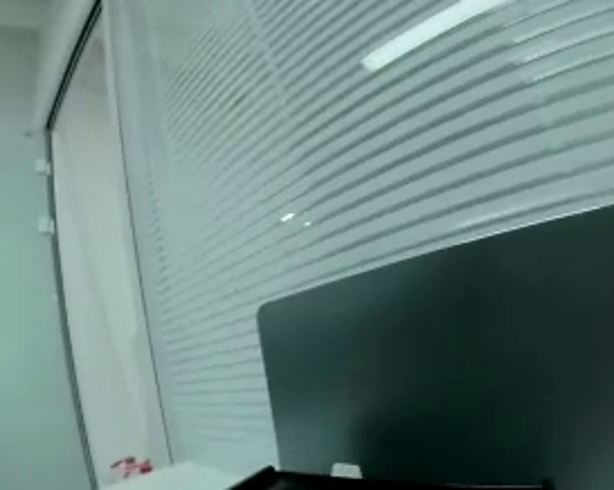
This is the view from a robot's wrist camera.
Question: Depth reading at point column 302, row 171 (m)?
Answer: 0.463 metres

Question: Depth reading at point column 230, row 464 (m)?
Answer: 0.471 metres

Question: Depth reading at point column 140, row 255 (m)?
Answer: 0.705 metres

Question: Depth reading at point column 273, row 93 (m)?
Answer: 0.509 metres

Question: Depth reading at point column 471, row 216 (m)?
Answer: 0.331 metres

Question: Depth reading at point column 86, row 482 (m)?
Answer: 0.996 metres

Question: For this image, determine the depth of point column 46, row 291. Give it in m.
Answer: 1.228 metres

